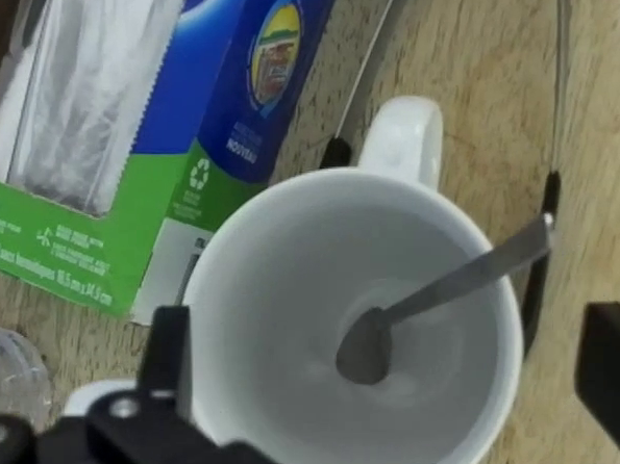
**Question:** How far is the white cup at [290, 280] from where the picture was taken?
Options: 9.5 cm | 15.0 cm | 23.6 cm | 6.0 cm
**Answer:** 23.6 cm

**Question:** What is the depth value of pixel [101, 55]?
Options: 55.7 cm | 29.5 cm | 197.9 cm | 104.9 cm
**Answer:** 29.5 cm

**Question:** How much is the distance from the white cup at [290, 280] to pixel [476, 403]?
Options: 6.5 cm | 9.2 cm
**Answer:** 6.5 cm

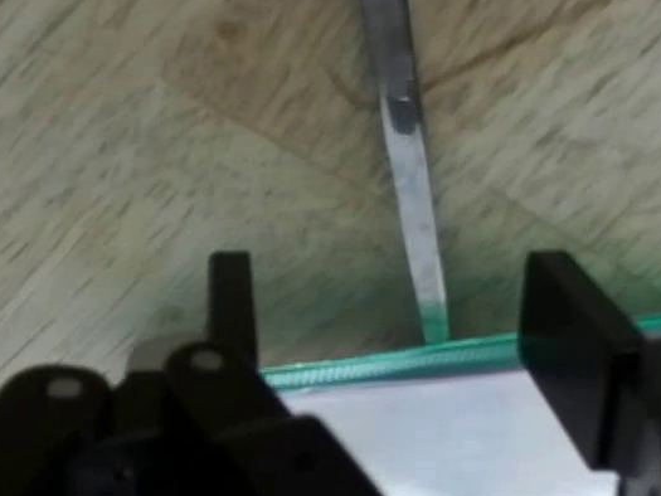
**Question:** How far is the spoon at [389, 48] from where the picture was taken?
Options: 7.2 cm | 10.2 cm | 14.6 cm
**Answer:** 14.6 cm

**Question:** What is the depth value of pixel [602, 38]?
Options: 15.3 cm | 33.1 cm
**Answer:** 15.3 cm

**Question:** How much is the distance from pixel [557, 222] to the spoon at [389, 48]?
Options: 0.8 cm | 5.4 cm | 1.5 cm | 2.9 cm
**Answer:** 5.4 cm

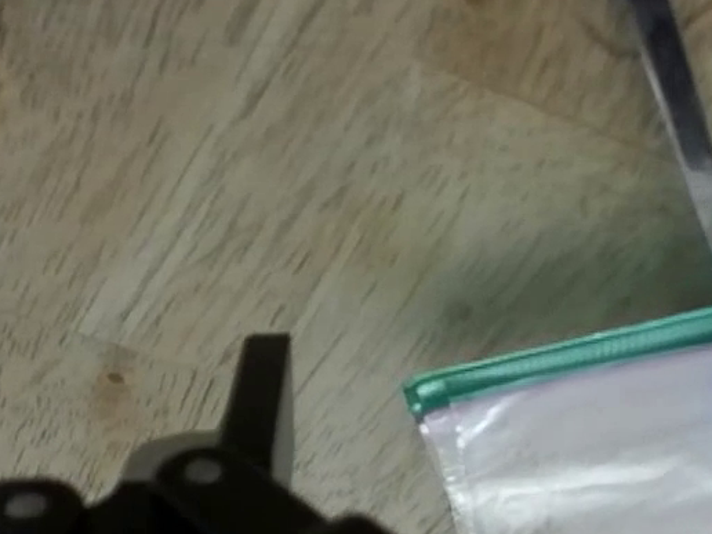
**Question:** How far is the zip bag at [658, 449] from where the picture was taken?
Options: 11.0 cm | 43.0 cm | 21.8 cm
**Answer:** 21.8 cm

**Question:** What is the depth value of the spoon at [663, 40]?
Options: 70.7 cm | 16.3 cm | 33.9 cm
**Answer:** 16.3 cm

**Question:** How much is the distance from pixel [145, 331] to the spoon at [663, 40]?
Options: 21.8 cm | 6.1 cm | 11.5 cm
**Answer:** 11.5 cm

